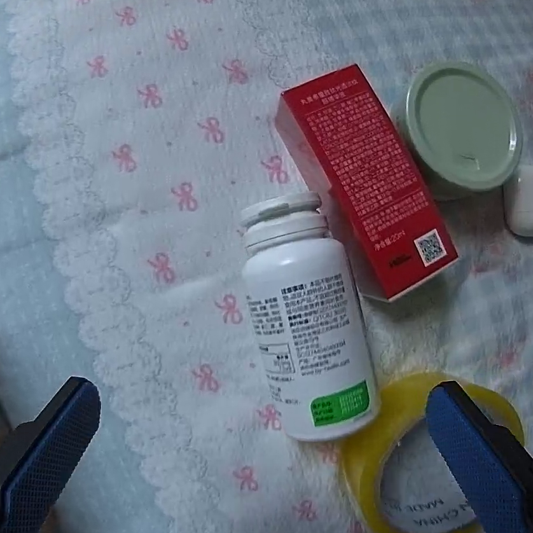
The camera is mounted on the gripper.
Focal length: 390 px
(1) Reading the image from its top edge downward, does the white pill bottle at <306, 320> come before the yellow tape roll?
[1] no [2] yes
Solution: 2
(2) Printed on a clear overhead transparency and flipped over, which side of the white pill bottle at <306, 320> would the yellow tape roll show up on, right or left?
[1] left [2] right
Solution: 1
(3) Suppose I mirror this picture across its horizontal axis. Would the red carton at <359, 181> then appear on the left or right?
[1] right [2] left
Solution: 1
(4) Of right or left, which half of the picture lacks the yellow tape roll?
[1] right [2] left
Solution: 2
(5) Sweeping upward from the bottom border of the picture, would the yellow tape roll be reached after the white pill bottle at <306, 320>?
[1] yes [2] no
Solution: 2
